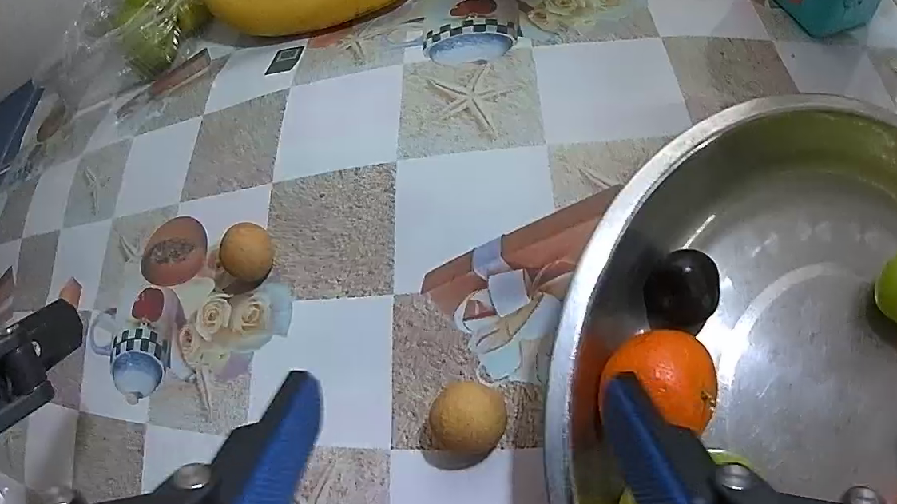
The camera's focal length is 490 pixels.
<question>Is the small tan fruit @ [466, 414] over 0.49 in wide? (yes/no)</question>
<answer>Yes</answer>
<question>how far and which way, in camera directions (left/right, up/down, forward/back), is the small tan fruit @ [466, 414] from the steel bowl @ [799, 195]? A rough figure will do.</question>
<answer>Left 5 in, then down 3 in, then back 1 in</answer>
